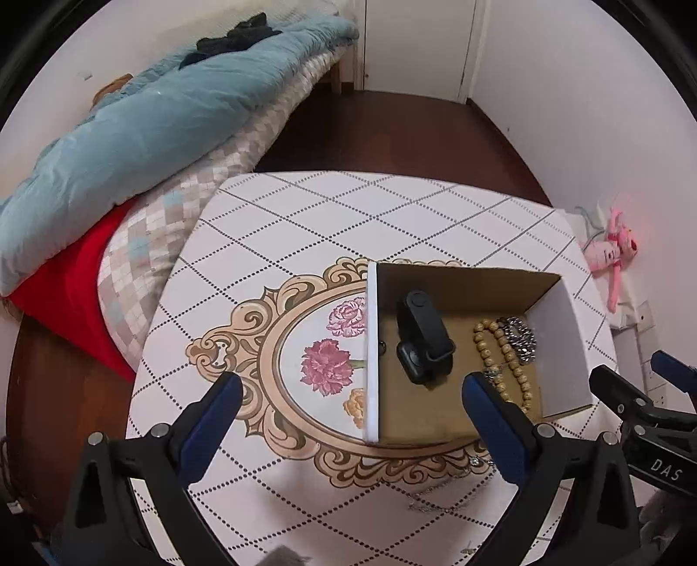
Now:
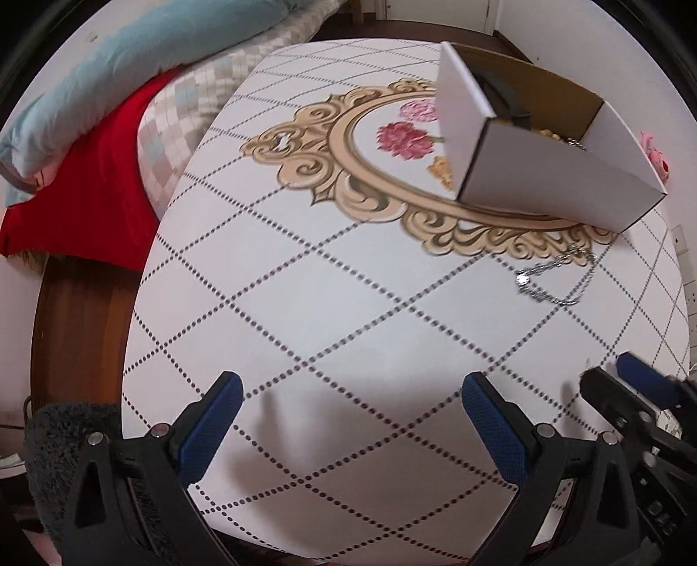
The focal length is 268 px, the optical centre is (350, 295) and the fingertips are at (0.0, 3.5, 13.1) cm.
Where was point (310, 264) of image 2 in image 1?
[247, 484]
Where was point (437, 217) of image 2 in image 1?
[344, 456]
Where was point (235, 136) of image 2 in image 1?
[181, 330]
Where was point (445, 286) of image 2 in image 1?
[344, 509]
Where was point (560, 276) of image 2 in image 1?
[452, 489]
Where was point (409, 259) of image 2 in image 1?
[318, 490]
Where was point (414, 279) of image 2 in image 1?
[321, 504]
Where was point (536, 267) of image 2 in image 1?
[428, 488]
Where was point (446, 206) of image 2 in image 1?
[353, 445]
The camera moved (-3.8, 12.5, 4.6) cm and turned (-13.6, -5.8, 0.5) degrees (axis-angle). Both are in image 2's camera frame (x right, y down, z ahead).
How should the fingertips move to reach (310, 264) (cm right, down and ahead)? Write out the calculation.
Match in image 1: (247, 484)
Lens distortion: too large to triangulate
Estimated depth ≈ 15.1 cm
Right of the camera = (x − centre x) × depth ÷ focal length = (310 − 350) × 15.1 ÷ 268 = -2.3 cm
Down from the camera = (y − centre y) × depth ÷ focal length = (264 − 295) × 15.1 ÷ 268 = -1.7 cm
Offset = (right, down, depth) − fingertips = (-2.3, -1.7, 15.1) − (0.0, 3.5, 13.1) = (-2.3, -5.2, 2.0) cm
If I closed now, would that point be between the fingertips? no
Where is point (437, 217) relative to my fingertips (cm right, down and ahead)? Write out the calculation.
Match in image 1: (344, 456)
Lens distortion: too large to triangulate
Estimated depth ≈ 15.4 cm
Right of the camera ≈ 5.3 cm
Down from the camera ≈ -4.8 cm
Offset = (right, down, depth) − fingertips = (5.3, -4.8, 15.4) − (0.0, 3.5, 13.1) = (5.3, -8.3, 2.3) cm
If I closed now, would that point be between the fingertips? no
